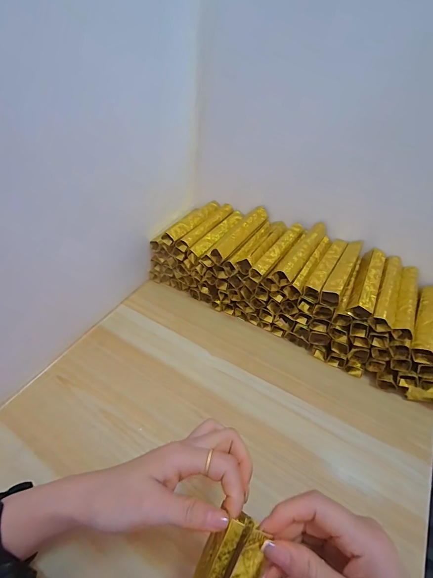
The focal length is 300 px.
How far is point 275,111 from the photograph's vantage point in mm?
505

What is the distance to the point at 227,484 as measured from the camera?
20.3cm

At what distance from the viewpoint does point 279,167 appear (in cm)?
54.0

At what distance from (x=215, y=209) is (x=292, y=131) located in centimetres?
19.5

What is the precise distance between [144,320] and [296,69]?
48.5cm

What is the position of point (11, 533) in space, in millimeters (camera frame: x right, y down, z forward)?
(-143, 171, 207)

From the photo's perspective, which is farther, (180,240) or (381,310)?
(180,240)

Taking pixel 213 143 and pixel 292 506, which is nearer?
pixel 292 506

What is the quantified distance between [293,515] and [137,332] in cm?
31.0

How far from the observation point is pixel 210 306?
490 mm

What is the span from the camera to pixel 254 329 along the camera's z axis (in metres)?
0.453

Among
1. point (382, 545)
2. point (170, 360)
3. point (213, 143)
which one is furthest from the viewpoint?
point (213, 143)

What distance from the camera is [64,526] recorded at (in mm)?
199

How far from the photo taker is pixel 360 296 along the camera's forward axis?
1.169ft

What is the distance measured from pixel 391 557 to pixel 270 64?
60.8 centimetres

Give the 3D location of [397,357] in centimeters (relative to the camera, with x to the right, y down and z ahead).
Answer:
(21.8, 8.2, 35.8)

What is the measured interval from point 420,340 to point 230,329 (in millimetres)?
243

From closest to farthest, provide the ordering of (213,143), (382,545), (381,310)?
(382,545) < (381,310) < (213,143)

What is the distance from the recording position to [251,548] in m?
0.189

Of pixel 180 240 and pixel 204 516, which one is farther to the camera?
pixel 180 240

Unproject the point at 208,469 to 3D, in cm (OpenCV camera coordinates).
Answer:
(-0.6, 12.6, 20.7)

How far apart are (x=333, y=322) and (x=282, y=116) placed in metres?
0.367

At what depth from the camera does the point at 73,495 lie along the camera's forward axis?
211 mm
